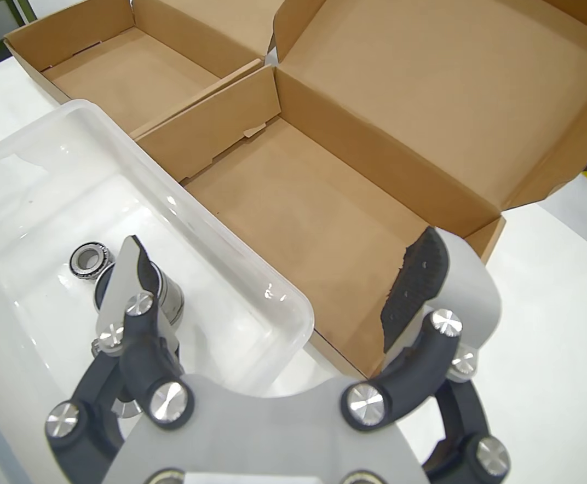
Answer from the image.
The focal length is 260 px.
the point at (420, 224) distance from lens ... 12.5 in
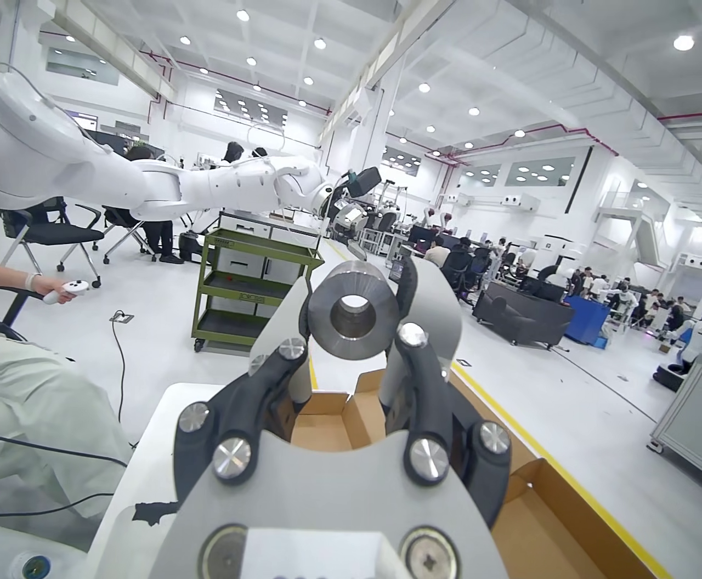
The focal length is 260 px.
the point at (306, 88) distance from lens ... 241.5 in
